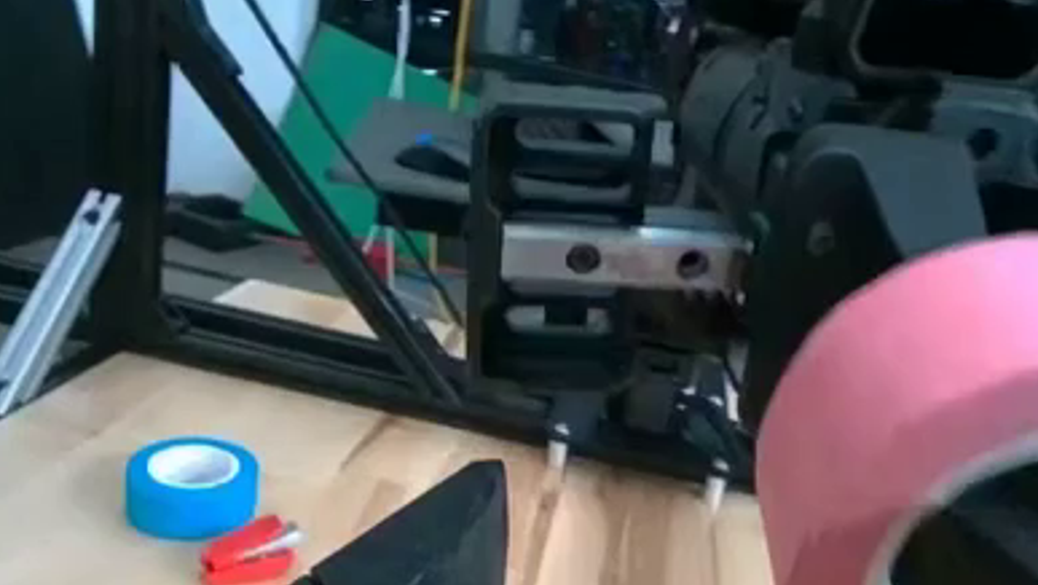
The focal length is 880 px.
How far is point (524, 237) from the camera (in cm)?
14.8
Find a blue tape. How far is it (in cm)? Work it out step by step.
Pixel: (189, 473)
Opposite edges: (191, 438), (191, 540)
Span in pixels = 540 − 438 = 102 px
Actual span ≈ 5.3 cm
Depth = focal length × actual span ÷ span in pixels = 880 × 5.3 ÷ 102 = 45.7 cm
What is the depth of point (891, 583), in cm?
10.1
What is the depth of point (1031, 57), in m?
0.17
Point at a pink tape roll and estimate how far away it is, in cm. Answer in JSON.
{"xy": [1023, 352], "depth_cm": 8.7}
